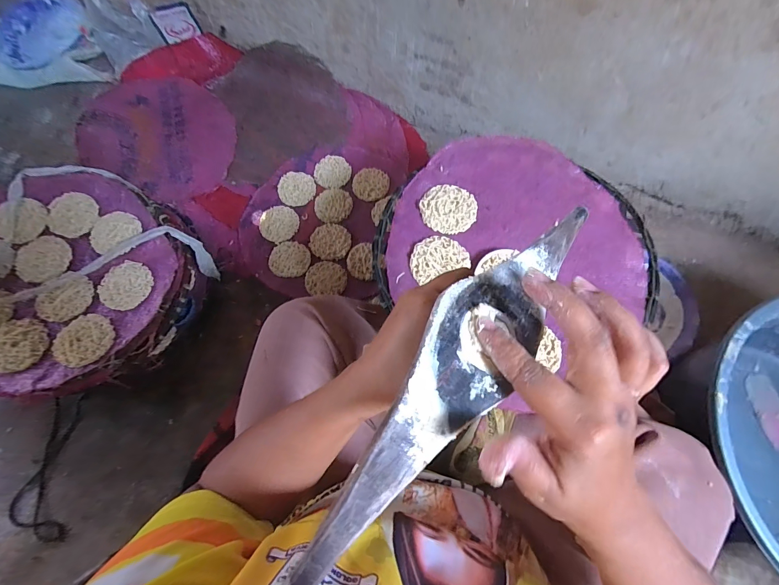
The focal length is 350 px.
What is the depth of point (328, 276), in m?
0.672
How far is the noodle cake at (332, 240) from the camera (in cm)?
69.7
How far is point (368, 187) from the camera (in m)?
0.721
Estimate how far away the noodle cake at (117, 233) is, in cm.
57.4
